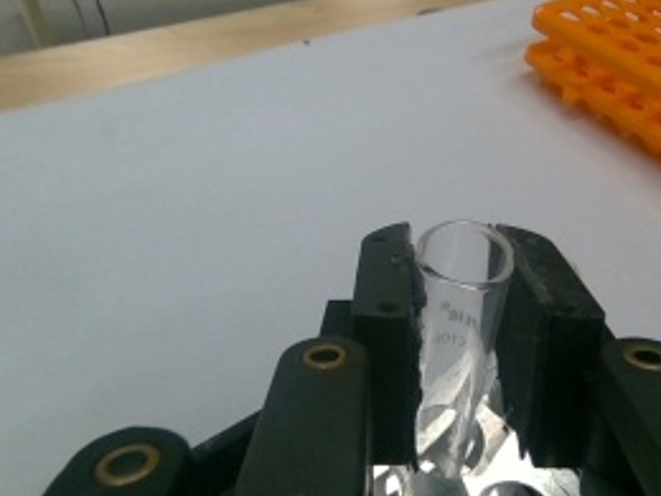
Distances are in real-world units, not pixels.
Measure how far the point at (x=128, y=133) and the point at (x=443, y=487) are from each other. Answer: Approx. 28.2 cm.
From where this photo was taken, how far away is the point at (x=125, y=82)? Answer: Approx. 39.0 cm.
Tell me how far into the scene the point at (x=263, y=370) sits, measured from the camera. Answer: Approx. 21.7 cm.
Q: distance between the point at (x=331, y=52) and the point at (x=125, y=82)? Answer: Approx. 14.0 cm.
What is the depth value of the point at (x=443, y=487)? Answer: Approx. 9.2 cm.
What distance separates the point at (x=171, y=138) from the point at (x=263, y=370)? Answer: Approx. 15.9 cm.
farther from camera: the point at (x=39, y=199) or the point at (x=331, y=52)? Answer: The point at (x=331, y=52).
